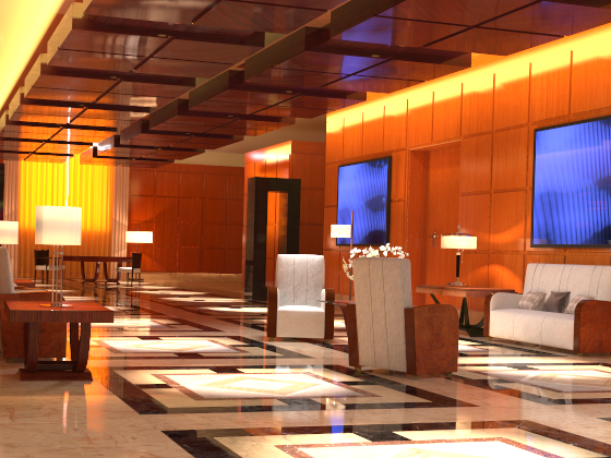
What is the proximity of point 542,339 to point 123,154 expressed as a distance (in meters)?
14.9

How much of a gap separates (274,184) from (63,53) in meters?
8.57

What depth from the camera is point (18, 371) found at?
7.32 meters

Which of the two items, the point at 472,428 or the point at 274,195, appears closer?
the point at 472,428

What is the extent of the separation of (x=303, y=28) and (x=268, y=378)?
5.09 meters

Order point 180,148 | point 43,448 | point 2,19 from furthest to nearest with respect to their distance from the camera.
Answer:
point 180,148
point 2,19
point 43,448

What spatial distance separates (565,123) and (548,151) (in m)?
0.44

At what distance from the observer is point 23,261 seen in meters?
28.7

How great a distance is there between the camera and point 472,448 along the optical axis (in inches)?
197

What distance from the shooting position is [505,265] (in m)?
12.7

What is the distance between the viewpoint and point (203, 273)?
102ft

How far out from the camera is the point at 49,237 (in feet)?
22.5

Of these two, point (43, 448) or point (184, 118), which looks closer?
point (43, 448)

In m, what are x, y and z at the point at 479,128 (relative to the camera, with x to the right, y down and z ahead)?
(2.34, -1.36, 13.41)

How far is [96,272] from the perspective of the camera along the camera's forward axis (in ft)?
80.9

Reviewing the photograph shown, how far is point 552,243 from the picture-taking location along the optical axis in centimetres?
1173

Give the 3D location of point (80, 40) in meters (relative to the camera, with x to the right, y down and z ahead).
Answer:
(-2.51, -2.10, 10.70)

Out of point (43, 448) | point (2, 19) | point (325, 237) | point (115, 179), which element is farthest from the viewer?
point (115, 179)

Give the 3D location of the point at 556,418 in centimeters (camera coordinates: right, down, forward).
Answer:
(155, 118, 611)

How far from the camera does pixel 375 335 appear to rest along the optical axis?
26.1 feet

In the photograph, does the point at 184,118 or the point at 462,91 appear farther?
the point at 184,118

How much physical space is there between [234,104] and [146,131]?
4.55 meters

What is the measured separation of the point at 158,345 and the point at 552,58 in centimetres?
593
